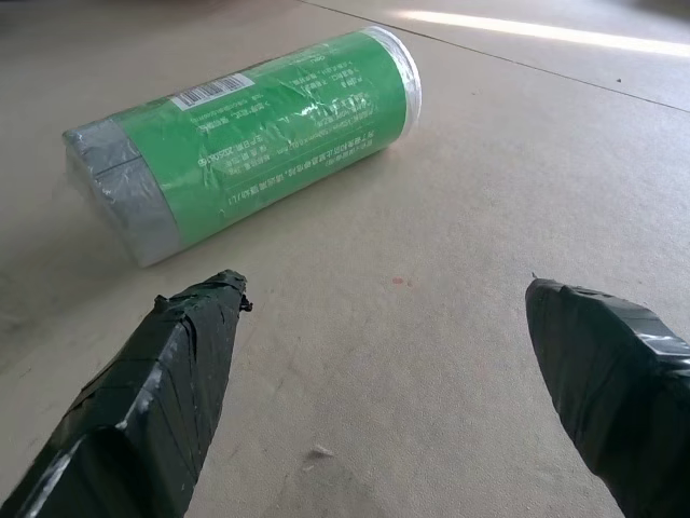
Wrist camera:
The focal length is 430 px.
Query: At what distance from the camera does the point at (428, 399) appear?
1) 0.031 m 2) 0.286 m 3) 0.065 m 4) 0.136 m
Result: 4
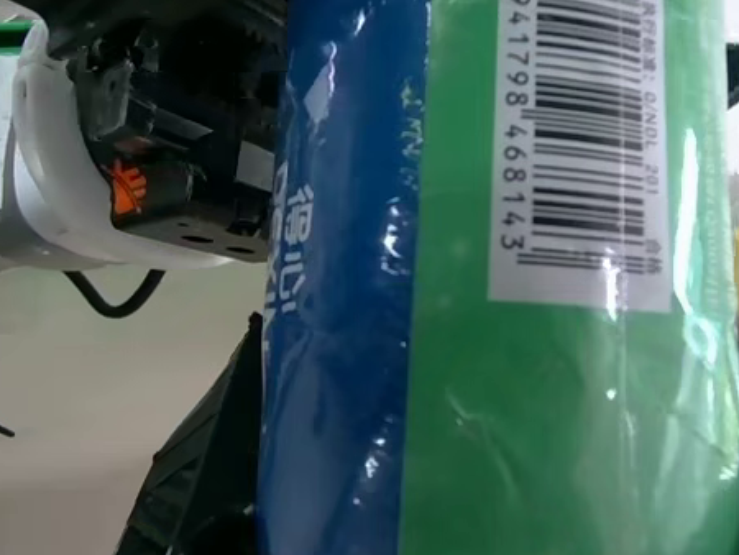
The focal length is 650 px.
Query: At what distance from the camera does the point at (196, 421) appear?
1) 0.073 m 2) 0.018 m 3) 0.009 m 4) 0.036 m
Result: 1
